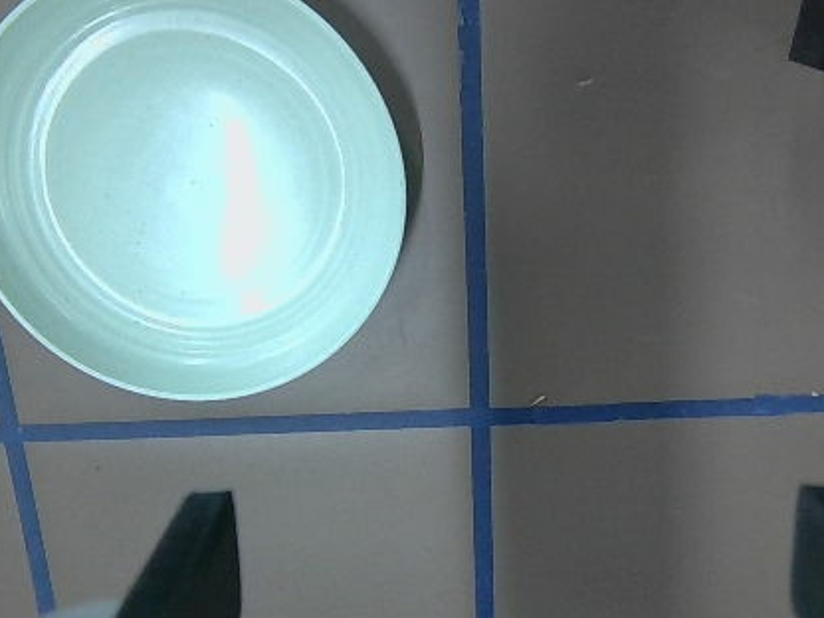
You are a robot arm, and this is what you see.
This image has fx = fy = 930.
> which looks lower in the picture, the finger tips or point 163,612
Point 163,612 is lower in the picture.
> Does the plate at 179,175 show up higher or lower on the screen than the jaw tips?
The plate at 179,175 is higher in the shot.
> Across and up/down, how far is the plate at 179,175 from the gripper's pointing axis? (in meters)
It's 0.141 m left and 0.032 m up in the gripper's frame.
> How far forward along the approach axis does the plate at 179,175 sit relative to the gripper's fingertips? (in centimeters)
It's 27.4 cm.
